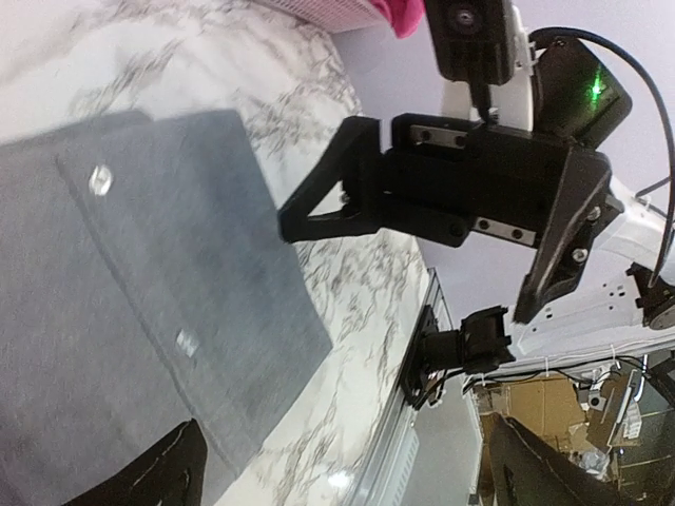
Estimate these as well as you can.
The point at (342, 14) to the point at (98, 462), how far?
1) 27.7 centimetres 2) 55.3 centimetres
2

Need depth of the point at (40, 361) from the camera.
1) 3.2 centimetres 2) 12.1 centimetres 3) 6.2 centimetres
2

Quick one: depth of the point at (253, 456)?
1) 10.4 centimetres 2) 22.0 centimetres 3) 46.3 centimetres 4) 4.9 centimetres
2

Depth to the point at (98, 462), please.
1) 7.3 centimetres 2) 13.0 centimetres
2

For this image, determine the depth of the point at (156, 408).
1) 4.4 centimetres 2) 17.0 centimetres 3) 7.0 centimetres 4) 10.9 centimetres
2

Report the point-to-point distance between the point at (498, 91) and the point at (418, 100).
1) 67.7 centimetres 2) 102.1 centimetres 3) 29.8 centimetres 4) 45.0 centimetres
4

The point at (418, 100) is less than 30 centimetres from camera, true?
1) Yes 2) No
2

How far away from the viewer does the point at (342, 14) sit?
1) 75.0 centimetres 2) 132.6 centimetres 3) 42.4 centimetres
3

